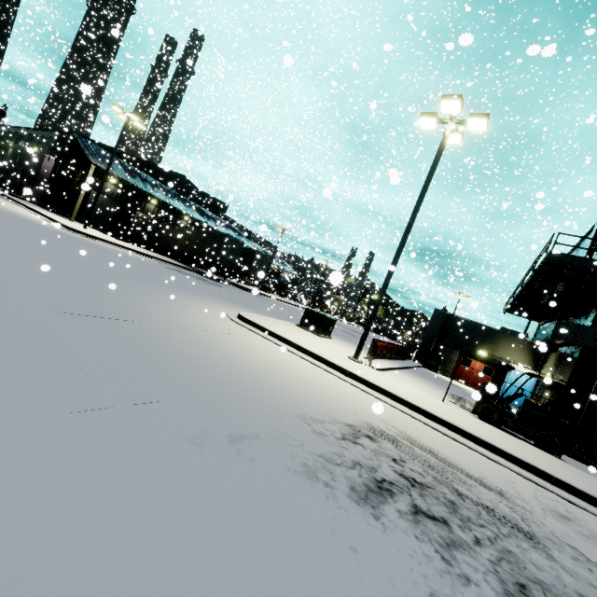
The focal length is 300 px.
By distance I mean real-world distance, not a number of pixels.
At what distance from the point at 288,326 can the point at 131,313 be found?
8145 mm

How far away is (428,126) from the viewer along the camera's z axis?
39.5 feet

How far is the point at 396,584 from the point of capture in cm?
228

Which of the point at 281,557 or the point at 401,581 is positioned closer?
the point at 281,557

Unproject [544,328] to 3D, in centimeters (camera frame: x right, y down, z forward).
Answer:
(1508, 186, 1831)

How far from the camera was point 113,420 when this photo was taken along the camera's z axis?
9.41 ft

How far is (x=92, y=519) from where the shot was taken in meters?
1.86

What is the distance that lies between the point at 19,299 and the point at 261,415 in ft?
14.5

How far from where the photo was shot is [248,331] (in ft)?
33.3

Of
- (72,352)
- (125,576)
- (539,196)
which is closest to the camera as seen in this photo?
(125,576)

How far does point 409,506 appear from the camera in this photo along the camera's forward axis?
134 inches

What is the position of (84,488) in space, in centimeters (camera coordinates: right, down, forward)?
(-147, 130, 205)

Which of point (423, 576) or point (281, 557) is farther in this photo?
point (423, 576)

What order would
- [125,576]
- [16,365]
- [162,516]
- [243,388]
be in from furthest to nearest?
[243,388] → [16,365] → [162,516] → [125,576]

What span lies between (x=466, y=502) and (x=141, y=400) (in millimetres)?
4478

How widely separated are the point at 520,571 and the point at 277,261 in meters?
63.5

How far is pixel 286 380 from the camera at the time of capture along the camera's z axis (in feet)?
21.1

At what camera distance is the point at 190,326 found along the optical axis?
7707 mm

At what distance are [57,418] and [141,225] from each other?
3755cm

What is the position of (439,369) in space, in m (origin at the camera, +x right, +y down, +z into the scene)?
(11.83, 5.97, 24.98)

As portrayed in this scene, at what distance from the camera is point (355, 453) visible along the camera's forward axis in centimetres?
421

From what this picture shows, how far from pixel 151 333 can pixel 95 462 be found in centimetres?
385

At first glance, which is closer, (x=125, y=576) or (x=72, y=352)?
(x=125, y=576)
